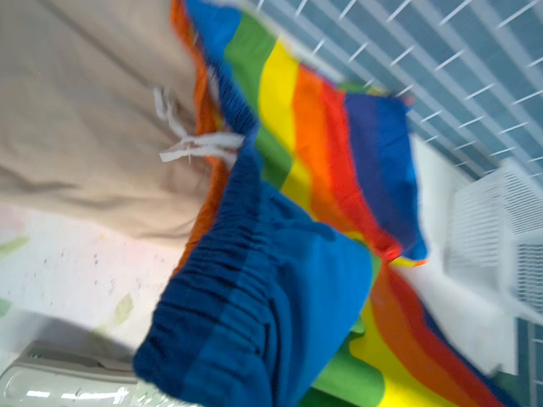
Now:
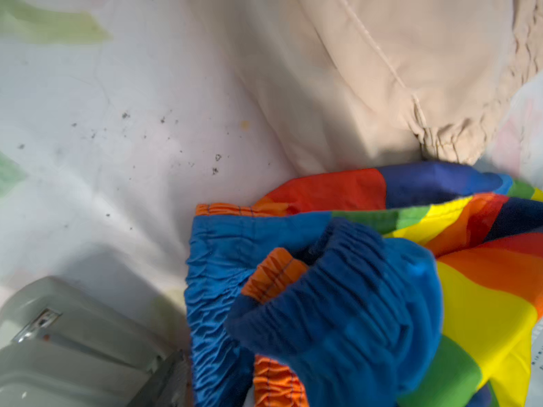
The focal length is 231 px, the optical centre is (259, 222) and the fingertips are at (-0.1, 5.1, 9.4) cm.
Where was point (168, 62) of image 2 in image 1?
[57, 233]
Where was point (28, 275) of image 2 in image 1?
[24, 344]
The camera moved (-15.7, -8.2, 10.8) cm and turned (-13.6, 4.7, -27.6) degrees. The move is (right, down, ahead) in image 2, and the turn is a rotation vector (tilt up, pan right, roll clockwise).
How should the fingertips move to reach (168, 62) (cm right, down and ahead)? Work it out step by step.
In image 1: (57, 233)
Lens distortion: small
Corrected for the turn = (57, 233) rotated by (13.6, -4.7, 27.6) degrees = (40, 62)
Parallax in x = 40 − 168 = -128 px
Pixels from centre = 40 − 259 = -219 px
Depth = (focal length × move right − pixels from centre × move ahead) / parallax = (231 × (-15.7) − (-219) × 10.8) / (-128) = (-3626.7 − (-2365.2)) / (-128) = -1261.5 / (-128) = 9.9 cm
Right of the camera ≈ -3.9 cm
Down from the camera ≈ -6.4 cm
From the fingertips = (right, down, depth) − fingertips = (-3.9, -6.4, 9.9) − (-0.1, 5.1, 9.4) = (-3.8, -11.5, 0.5) cm
Would closing now pinch that exact spot? no
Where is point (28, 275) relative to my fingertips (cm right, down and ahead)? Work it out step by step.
In image 1: (24, 344)
Lens distortion: small, but non-square pixels can throw off triangulation
Depth ≈ 9.5 cm
Right of the camera ≈ -9.5 cm
Down from the camera ≈ 2.0 cm
From the fingertips = (right, down, depth) − fingertips = (-9.5, 2.0, 9.5) − (-0.1, 5.1, 9.4) = (-9.4, -3.1, 0.1) cm
Would closing now pinch that exact spot? no
